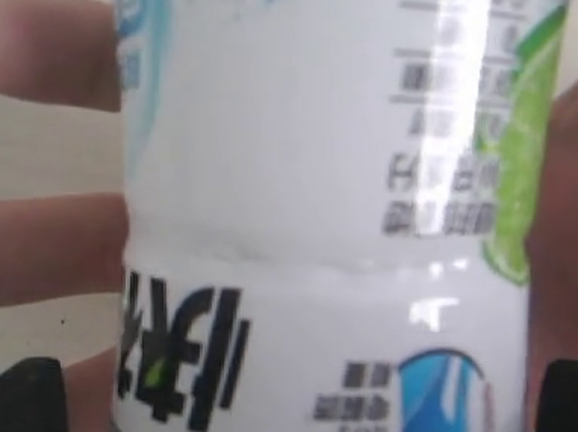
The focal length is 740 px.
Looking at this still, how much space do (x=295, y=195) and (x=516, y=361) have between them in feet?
0.12

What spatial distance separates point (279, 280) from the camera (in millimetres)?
84

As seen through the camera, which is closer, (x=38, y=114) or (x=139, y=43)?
(x=139, y=43)

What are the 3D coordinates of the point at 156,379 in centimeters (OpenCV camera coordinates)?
(-1.6, 2.0, 9.1)

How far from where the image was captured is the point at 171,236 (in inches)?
3.50

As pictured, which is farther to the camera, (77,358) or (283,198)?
(77,358)

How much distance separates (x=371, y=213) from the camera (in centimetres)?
8.3

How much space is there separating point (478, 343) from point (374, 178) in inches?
0.95

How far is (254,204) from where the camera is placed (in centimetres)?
8.3

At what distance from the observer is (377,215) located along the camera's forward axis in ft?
0.27

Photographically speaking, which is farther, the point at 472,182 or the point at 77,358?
the point at 77,358

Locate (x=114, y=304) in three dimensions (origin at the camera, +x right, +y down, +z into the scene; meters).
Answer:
(-0.049, 0.025, 0.210)

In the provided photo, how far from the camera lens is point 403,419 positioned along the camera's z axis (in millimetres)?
85

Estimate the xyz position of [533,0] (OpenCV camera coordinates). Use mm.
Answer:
(28, -25, 86)

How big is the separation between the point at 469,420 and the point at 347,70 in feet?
0.14

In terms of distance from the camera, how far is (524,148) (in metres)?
0.09

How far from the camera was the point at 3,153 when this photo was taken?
203 mm

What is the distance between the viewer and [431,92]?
0.270 ft

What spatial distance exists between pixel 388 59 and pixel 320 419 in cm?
4.1

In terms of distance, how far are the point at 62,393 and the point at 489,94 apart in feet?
0.26
